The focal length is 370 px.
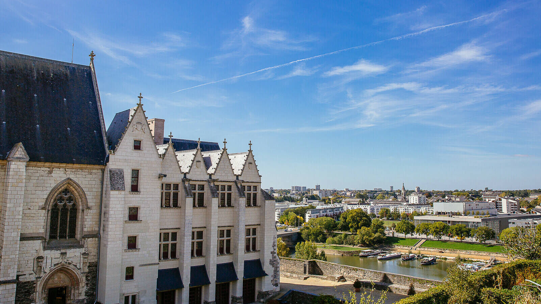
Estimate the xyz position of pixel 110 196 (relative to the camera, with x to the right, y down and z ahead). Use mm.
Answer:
(-10086, 2806, 23139)

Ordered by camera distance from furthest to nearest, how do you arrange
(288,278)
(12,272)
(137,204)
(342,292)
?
(288,278) → (342,292) → (137,204) → (12,272)

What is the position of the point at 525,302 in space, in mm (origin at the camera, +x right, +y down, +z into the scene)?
(11000, 6480, 15705)

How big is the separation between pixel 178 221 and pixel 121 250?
448 cm

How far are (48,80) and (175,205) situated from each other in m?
12.3

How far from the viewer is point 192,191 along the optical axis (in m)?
27.6

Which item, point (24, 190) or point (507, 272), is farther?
point (507, 272)

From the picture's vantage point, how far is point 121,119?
29106mm

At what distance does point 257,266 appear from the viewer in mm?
29970

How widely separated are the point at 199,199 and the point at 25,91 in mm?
13675

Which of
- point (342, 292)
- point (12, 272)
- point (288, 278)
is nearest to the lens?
point (12, 272)

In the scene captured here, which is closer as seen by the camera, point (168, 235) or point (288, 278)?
point (168, 235)

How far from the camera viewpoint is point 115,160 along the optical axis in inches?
947

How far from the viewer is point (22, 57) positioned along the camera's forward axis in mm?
25178

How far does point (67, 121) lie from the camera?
24920mm

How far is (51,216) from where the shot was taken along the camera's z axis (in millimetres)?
22797

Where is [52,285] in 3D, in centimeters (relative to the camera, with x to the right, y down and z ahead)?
(-1334, 820, 2226)

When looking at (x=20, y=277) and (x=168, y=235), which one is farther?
(x=168, y=235)

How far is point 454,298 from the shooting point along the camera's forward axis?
68.4 ft

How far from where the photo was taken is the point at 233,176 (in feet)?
98.3

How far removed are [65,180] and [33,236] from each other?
3.65 metres

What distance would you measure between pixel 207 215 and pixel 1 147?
1363 centimetres

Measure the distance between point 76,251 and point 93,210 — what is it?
108 inches
